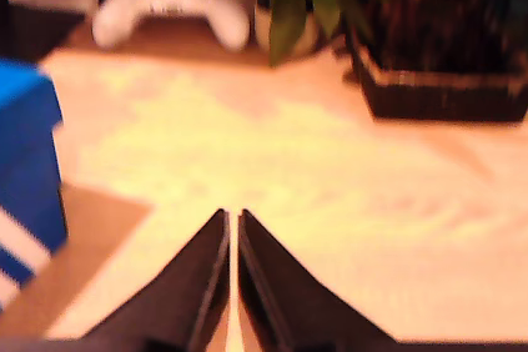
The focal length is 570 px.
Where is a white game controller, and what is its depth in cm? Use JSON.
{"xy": [136, 3], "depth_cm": 57.8}
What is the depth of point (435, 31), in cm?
48.2
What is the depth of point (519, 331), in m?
0.28
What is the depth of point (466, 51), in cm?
49.4
